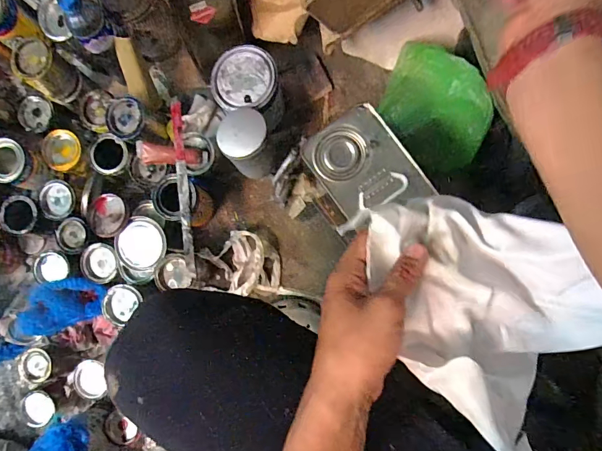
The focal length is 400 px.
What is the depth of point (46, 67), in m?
0.66
